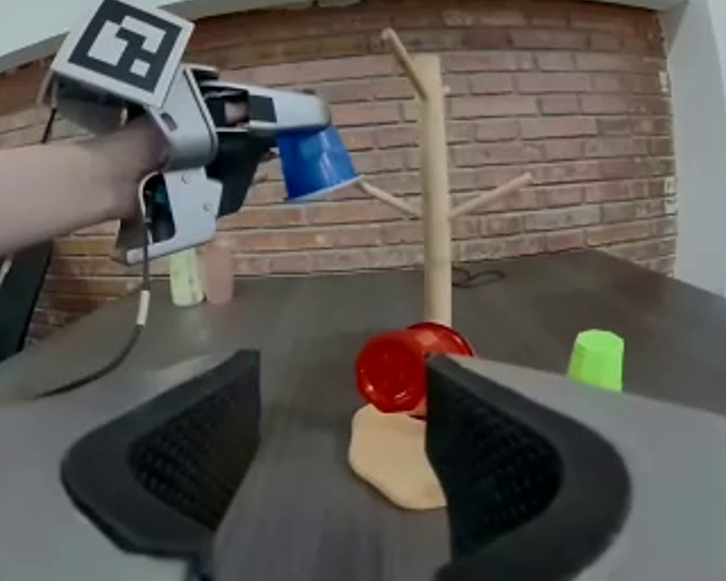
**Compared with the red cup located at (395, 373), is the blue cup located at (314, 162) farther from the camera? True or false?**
true

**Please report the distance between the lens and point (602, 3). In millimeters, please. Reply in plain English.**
The camera sees point (602, 3) at a depth of 633 mm.

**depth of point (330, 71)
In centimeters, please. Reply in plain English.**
Point (330, 71) lies at roughly 70 cm from the camera.

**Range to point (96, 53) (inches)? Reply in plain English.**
Point (96, 53) is at a depth of 5 in.

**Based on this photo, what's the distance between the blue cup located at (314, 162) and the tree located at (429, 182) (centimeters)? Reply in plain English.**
A string stretched from the blue cup located at (314, 162) to the tree located at (429, 182) would measure 9 cm.

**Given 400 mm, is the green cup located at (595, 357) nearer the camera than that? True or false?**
true

